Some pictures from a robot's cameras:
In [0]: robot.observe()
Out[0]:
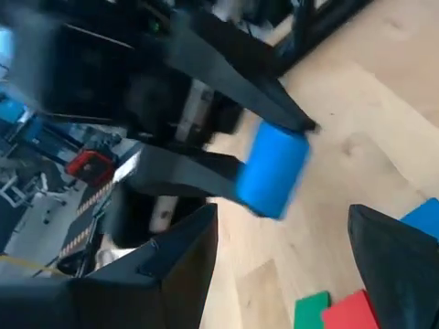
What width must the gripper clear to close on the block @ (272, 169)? Around 1.9 centimeters.
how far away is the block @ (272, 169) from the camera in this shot Around 10.5 centimeters.
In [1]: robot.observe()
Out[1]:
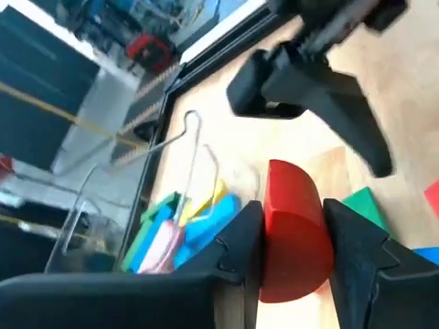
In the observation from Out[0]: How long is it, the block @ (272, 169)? Around 3.2 centimeters.
